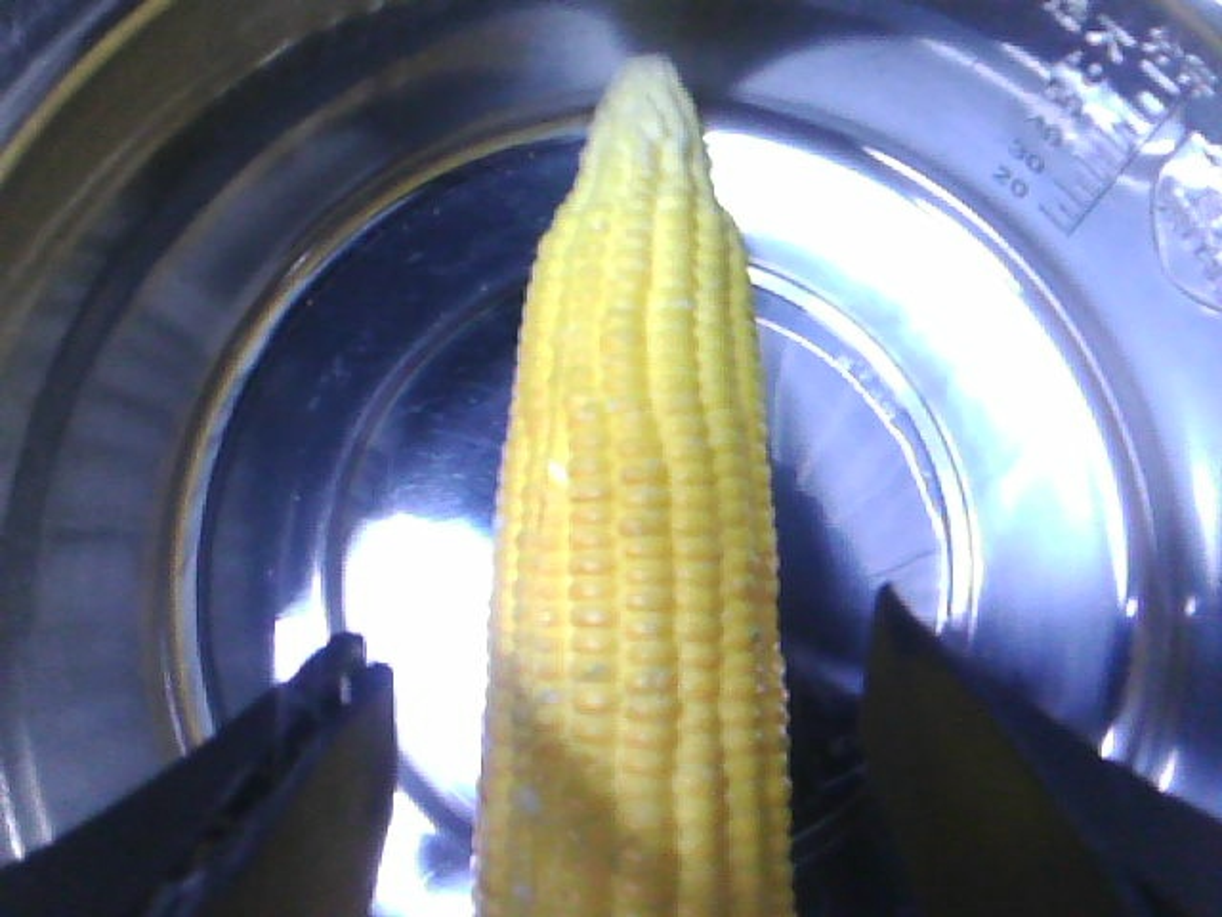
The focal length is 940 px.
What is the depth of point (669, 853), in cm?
12.7
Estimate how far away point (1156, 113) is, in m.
0.14
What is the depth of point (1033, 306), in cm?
18.1
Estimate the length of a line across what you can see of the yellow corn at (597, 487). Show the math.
Physical span ≈ 4.6 cm
Edges: (501, 487), (770, 487)
Span in pixels = 770 - 501 = 269 px
